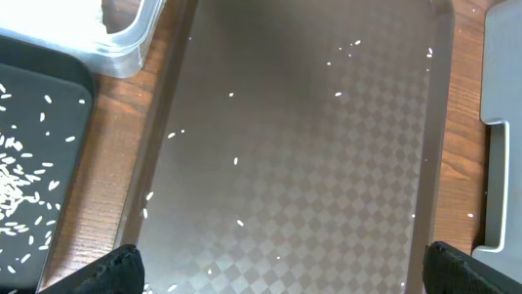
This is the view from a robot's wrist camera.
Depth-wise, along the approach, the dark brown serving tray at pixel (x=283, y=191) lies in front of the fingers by 18.1cm.
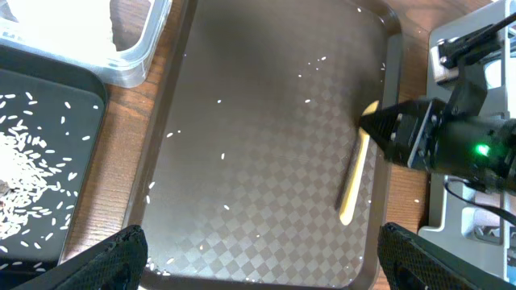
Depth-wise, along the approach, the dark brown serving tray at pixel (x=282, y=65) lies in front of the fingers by 26.3cm.
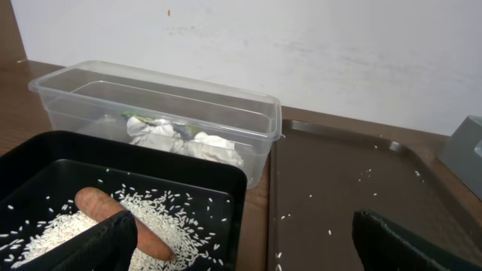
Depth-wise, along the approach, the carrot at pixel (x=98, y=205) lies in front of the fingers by 12.3cm.
